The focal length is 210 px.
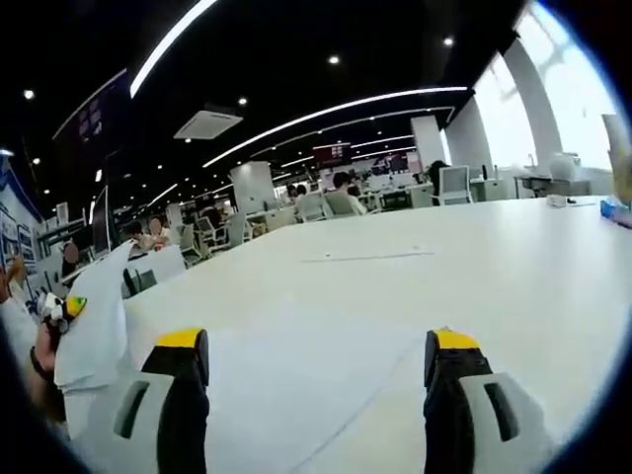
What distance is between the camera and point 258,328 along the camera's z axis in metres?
0.245

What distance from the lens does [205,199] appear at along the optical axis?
14.806ft

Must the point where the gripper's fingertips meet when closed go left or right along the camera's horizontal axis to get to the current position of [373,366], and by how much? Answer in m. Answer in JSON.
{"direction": "right", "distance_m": 0.038}

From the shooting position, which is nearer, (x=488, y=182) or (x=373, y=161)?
(x=488, y=182)

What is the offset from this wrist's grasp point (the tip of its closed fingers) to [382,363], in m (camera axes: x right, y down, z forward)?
(0.046, 0.052, 0.023)

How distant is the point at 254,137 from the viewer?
13.937ft

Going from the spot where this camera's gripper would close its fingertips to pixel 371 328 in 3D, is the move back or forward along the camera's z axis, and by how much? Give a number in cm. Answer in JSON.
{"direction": "forward", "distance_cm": 7.5}

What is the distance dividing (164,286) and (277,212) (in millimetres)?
3324

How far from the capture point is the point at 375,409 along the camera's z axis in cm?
10.7

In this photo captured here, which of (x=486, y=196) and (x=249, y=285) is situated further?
(x=486, y=196)

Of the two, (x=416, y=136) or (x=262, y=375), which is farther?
(x=416, y=136)

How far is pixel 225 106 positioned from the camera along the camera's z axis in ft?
8.850

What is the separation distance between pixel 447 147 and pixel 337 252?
23.409 feet

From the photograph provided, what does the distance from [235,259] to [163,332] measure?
1.343 feet

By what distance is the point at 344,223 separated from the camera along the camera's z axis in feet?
2.886

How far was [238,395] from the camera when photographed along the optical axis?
13.6 centimetres

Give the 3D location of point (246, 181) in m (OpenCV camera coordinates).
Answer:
(-1.780, -1.491, 4.929)

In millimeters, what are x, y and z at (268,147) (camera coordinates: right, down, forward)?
(-1283, -2447, 5033)

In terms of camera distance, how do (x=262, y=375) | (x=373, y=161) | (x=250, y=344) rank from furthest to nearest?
(x=373, y=161) > (x=250, y=344) > (x=262, y=375)

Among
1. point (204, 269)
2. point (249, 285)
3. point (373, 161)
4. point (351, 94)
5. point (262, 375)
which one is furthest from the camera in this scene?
point (373, 161)

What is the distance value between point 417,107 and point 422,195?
3254 mm

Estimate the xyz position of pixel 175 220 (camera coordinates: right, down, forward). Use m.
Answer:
(-3.733, -0.509, 4.575)

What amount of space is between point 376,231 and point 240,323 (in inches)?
18.79

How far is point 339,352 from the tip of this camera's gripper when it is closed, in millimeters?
75

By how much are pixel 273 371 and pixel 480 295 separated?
0.812 ft

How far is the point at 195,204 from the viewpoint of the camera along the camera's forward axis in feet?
14.698

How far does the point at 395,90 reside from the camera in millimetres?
3144
